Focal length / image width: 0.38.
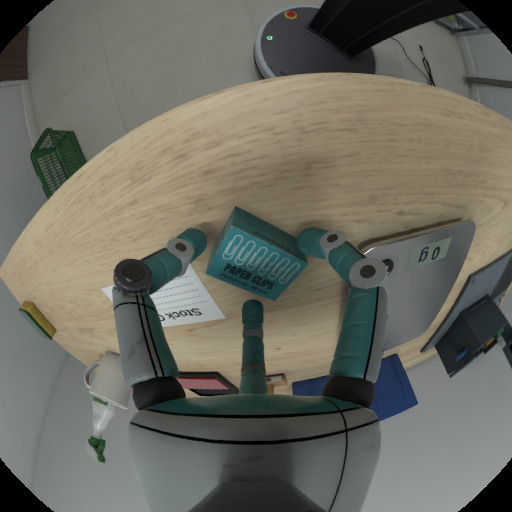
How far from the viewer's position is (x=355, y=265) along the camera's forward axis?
0.069 metres

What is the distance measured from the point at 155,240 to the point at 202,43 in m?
1.098

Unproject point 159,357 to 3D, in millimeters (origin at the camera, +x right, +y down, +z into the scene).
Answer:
(-27, 28, 45)

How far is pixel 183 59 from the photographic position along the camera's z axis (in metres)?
0.565

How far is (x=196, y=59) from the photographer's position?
0.575 m

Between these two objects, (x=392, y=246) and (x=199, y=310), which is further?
(x=199, y=310)

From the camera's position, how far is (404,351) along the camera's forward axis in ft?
0.995

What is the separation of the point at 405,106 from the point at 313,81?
70mm

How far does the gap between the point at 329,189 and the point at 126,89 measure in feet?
4.006

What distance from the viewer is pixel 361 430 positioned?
0.086 ft

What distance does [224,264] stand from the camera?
116 mm

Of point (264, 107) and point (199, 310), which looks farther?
point (199, 310)

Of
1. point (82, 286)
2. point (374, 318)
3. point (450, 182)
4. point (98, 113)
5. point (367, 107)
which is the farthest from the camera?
point (98, 113)

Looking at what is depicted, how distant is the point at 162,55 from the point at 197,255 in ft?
3.866

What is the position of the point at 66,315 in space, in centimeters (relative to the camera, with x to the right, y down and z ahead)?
(-32.8, 10.3, 21.6)

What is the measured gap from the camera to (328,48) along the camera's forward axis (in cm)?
40.5

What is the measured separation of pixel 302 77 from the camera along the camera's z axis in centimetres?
7.8

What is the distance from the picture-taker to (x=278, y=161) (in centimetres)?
10.9

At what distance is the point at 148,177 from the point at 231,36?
107.3 cm

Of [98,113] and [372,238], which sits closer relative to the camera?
[372,238]

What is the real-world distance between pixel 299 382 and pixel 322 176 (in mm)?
363

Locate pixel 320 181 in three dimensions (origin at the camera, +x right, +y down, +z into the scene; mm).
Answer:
(42, -48, 116)

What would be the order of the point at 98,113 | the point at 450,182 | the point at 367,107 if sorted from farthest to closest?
1. the point at 98,113
2. the point at 450,182
3. the point at 367,107
